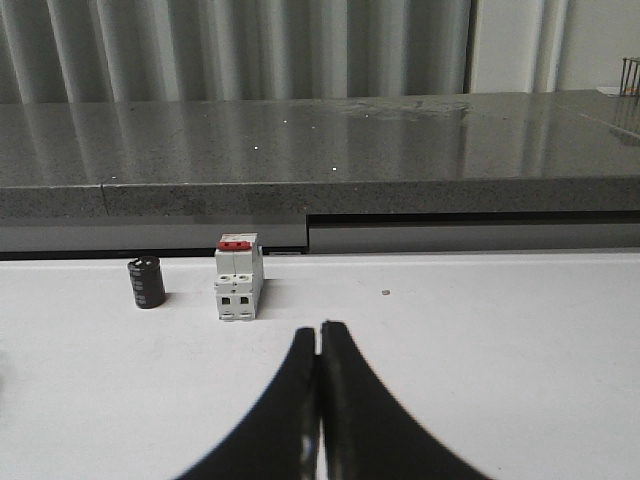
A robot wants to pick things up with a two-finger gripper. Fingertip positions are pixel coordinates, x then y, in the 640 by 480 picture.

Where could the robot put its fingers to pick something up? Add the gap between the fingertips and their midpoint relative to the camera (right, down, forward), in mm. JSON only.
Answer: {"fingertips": [[121, 293], [174, 282]], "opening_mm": 51, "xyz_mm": [-173, 62, 508]}

